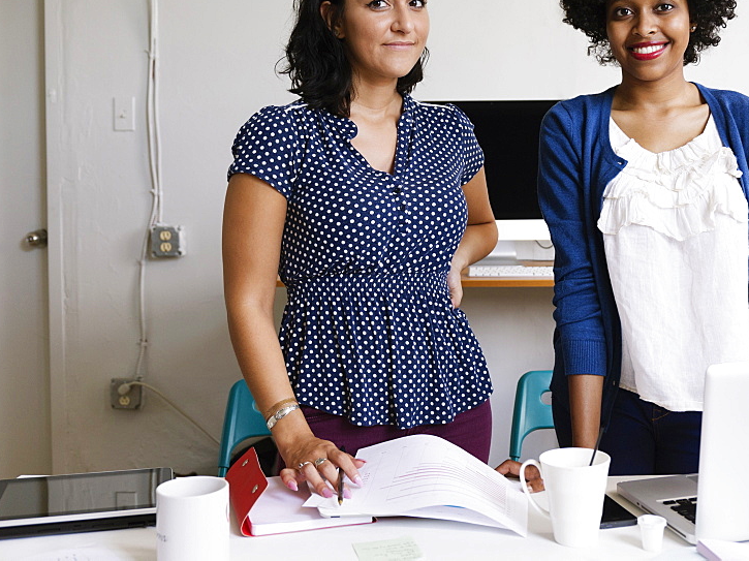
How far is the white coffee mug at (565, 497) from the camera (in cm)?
96.8
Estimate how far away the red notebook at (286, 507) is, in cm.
105.3
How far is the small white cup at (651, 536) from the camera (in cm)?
96.8
